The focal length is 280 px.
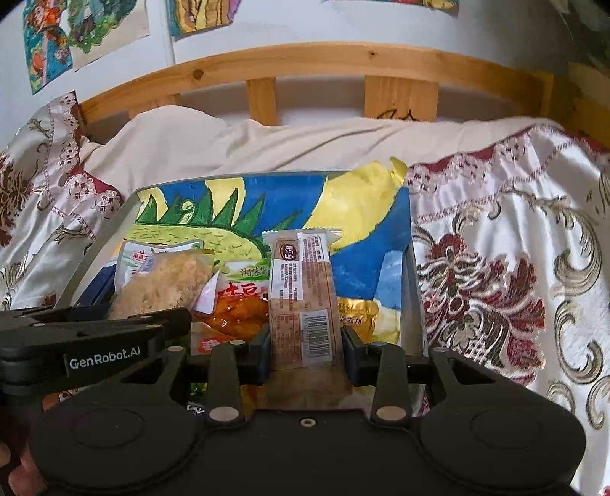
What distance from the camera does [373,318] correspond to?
7.82 inches

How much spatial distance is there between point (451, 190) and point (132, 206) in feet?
1.359

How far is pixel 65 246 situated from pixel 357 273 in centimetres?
36.7

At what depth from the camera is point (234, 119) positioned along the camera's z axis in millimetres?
439

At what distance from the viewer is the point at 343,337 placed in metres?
0.120

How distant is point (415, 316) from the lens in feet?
0.589

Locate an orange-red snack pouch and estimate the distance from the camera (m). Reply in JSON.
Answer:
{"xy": [240, 309], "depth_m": 0.196}

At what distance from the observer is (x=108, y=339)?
3.57 inches

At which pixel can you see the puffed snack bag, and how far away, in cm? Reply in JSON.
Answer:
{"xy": [168, 282], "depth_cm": 19.9}

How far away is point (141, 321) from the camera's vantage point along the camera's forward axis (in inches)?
4.90

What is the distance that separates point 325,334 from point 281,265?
56 mm

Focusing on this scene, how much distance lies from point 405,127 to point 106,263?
447mm

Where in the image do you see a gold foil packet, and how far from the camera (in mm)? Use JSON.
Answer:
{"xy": [358, 309], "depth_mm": 204}

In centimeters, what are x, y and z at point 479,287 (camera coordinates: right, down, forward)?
(13.9, 2.0, 20.2)

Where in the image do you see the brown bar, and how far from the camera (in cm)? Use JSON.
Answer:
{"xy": [303, 301], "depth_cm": 14.1}

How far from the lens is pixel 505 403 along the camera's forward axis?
51mm

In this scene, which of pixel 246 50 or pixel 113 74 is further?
pixel 113 74

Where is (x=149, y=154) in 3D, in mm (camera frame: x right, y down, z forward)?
(-262, -179, 391)

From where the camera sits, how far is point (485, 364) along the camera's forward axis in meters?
0.153

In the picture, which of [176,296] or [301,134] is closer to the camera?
[176,296]

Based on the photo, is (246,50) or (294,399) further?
(246,50)
